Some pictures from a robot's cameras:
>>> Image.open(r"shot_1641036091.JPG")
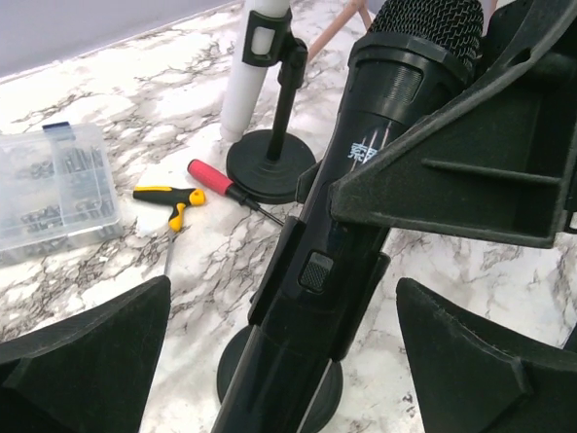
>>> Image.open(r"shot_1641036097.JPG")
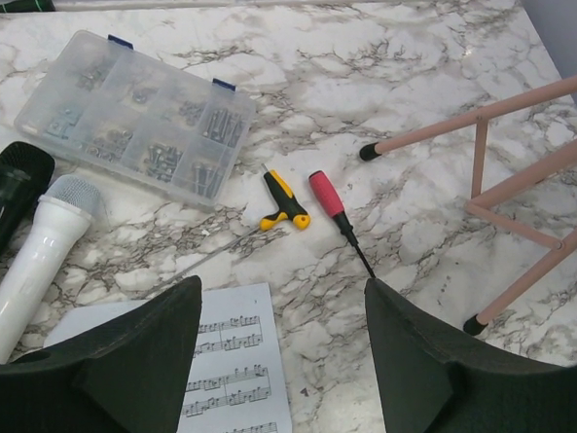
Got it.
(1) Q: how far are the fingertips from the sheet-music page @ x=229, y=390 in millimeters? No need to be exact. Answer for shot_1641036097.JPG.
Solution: 265
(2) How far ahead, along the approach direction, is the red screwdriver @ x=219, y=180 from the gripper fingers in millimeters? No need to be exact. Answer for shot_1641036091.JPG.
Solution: 249
